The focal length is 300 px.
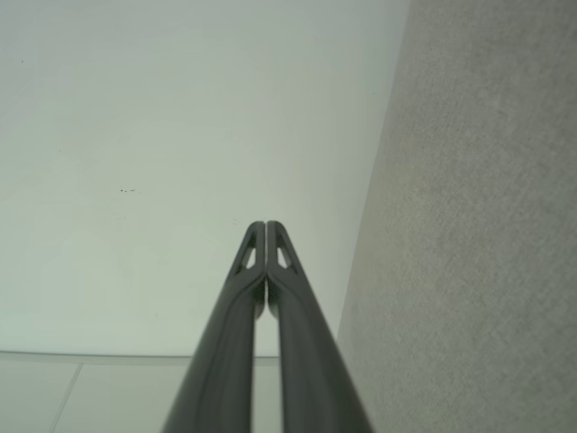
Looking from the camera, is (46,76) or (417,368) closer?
(417,368)

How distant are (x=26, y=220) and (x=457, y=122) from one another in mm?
668

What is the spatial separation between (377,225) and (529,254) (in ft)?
0.61

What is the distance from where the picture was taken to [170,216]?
0.52 metres

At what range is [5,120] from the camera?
0.41 m

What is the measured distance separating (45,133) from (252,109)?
0.33 meters

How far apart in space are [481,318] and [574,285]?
6.1cm

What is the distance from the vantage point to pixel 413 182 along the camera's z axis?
25.3cm

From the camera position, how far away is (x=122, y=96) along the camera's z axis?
0.41 meters

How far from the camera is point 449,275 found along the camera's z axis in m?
0.21

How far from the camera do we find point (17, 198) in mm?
470

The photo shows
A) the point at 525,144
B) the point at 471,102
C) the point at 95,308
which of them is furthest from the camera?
the point at 95,308

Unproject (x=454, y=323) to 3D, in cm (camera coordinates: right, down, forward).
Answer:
(11.2, 7.3, 20.6)

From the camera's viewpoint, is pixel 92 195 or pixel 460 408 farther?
pixel 92 195

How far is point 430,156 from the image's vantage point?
22.8 centimetres

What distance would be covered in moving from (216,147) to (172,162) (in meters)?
0.08

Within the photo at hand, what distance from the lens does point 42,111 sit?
40.8cm

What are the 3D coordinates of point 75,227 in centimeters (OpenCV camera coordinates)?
(-39.4, 1.9, 50.3)

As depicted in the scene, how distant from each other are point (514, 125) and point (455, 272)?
98 millimetres

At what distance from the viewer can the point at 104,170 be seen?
1.504 ft

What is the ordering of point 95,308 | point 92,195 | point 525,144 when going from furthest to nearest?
1. point 95,308
2. point 92,195
3. point 525,144

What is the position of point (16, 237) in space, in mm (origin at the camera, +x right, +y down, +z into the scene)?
(-528, 42, 512)

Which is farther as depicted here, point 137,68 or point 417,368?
point 137,68
